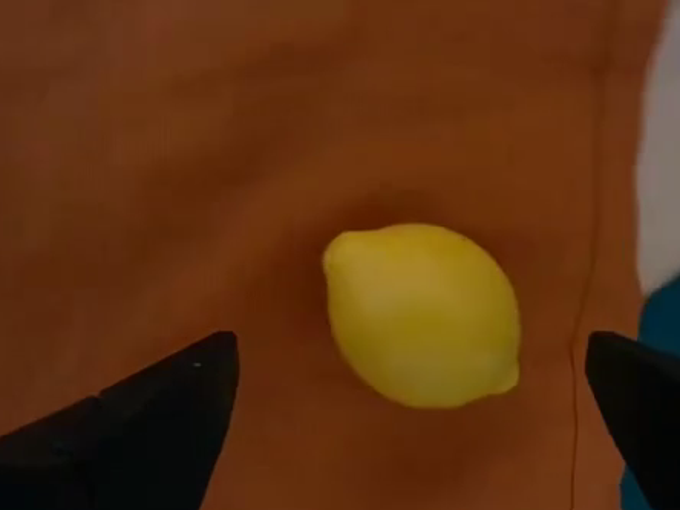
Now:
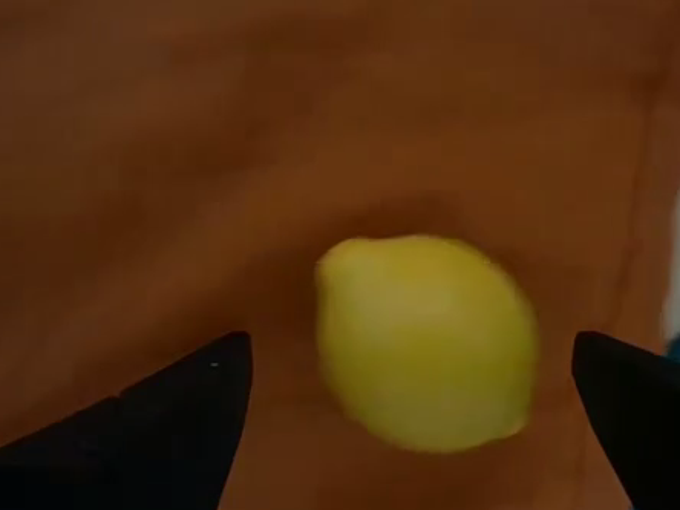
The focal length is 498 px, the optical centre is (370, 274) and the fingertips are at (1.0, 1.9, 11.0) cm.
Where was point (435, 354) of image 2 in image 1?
[427, 325]
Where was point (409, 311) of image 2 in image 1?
[402, 290]
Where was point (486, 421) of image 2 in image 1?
[478, 381]
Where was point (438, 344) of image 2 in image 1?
[429, 317]
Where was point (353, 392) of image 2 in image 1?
[361, 365]
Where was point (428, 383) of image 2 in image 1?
[424, 350]
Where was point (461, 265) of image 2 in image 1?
[442, 249]
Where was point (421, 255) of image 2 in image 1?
[407, 242]
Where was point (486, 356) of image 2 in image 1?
[472, 325]
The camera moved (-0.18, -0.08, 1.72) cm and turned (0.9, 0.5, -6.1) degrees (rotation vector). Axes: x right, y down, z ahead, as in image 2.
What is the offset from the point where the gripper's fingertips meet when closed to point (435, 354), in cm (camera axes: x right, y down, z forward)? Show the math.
Same point in image 1: (427, 325)
Lens distortion: small
Without the rotation = (427, 325) rotated by (-0.9, -0.5, 6.1) degrees = (417, 338)
Shift in x = 417 - 435 = -18 px
Pixels from centre = 417 - 370 = 47 px
Depth = (focal length * move right - pixels from centre * move ahead) / shift = (498 * (-0.18) - 47 * 1.72) / (-18) = (-89.64 - 80.84) / (-18) = -170.48 / (-18) = 9.5 cm
Right of the camera = (x - centre x) * depth / focal length = (435 - 370) * 9.5 / 498 = 1.2 cm
Down from the camera = (y - centre y) * depth / focal length = (354 - 274) * 9.5 / 498 = 1.5 cm
Offset = (right, down, depth) - fingertips = (1.2, 1.5, 9.5) - (1.0, 1.9, 11.0) = (0.2, -0.4, -1.5) cm
Between the fingers? yes
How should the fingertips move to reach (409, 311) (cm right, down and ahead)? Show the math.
Same point in image 1: (402, 290)
Lens distortion: small
Without the rotation = (402, 290) rotated by (-0.9, -0.5, 6.1) degrees = (395, 301)
Shift in x = 395 - 409 = -14 px
Pixels from centre = 395 - 370 = 25 px
Depth = (focal length * move right - pixels from centre * move ahead) / shift = (498 * (-0.18) - 25 * 1.72) / (-14) = (-89.64 - 43) / (-14) = -132.64 / (-14) = 9.5 cm
Right of the camera = (x - centre x) * depth / focal length = (409 - 370) * 9.5 / 498 = 0.7 cm
Down from the camera = (y - centre y) * depth / focal length = (311 - 274) * 9.5 / 498 = 0.7 cm
Offset = (right, down, depth) - fingertips = (0.7, 0.7, 9.5) - (1.0, 1.9, 11.0) = (-0.3, -1.2, -1.5) cm
Between the fingers? maybe
